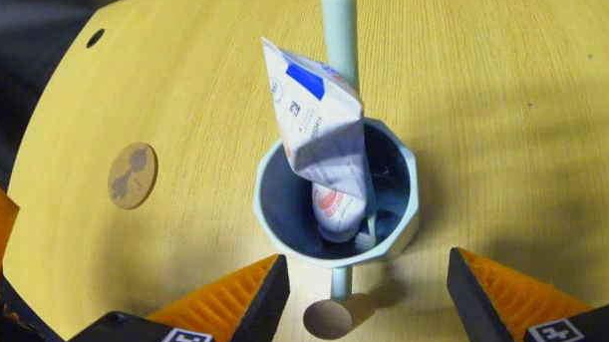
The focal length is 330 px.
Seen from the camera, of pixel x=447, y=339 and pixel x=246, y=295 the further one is pixel x=447, y=339.
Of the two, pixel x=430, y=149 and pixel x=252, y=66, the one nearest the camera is pixel x=430, y=149.
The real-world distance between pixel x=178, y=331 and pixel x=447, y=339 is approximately 17.9 centimetres.
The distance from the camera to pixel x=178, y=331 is 8.5 centimetres.
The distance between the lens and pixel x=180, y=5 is 45.6 centimetres.
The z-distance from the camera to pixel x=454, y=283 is 13.2 centimetres.
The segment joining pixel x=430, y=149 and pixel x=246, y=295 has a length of 18.2 centimetres.
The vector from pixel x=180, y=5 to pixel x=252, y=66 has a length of 27.9 centimetres.
